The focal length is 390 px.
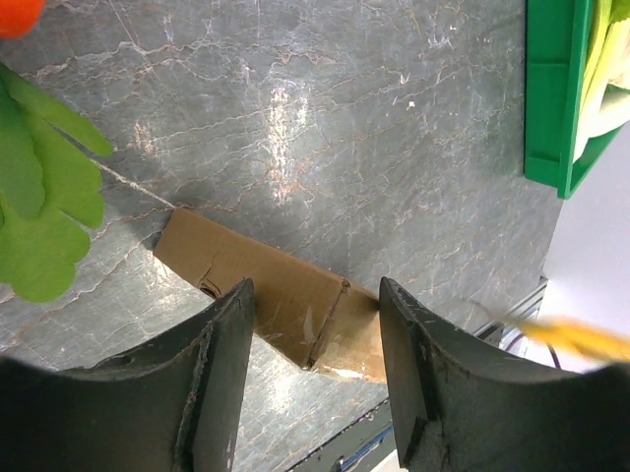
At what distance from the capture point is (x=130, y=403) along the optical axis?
0.051 meters

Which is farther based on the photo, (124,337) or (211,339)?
(124,337)

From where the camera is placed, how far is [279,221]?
0.895ft

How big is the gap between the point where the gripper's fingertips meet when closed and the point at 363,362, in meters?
0.035

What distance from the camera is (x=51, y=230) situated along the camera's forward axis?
142 mm

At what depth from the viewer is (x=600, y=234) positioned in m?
0.700

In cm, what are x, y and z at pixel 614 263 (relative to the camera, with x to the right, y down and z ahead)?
(53.8, 4.8, 70.0)

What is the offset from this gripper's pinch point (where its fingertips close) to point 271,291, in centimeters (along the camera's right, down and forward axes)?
(-1.7, 0.2, 0.2)

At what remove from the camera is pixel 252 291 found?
138mm

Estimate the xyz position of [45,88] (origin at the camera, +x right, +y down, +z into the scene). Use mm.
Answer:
(-118, -63, 164)

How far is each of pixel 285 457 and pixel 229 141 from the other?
0.314 m

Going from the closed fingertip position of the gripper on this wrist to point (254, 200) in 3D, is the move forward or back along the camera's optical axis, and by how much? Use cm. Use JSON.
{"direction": "forward", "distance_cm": 10.4}

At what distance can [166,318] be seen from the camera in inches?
9.43

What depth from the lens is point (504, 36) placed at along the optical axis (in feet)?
1.273

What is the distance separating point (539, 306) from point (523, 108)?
1.713 feet

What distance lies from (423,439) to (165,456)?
5.2 cm

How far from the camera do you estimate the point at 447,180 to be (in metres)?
0.406

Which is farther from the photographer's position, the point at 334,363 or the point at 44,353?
the point at 44,353

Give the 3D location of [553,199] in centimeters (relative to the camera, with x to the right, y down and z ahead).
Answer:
(40.0, -6.5, 65.9)

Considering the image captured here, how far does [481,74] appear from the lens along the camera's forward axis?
15.03 inches

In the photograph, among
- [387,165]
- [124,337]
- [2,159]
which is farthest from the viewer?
[387,165]

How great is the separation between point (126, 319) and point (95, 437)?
7.62 inches

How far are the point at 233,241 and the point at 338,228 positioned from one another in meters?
0.150

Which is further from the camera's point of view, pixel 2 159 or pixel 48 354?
pixel 48 354

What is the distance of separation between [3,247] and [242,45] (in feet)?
0.497

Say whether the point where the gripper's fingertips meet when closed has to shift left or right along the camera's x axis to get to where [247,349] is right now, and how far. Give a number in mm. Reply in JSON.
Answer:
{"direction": "left", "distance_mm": 22}

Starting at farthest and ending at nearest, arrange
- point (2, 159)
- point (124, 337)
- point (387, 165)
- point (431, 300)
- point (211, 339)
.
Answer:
1. point (431, 300)
2. point (387, 165)
3. point (124, 337)
4. point (2, 159)
5. point (211, 339)
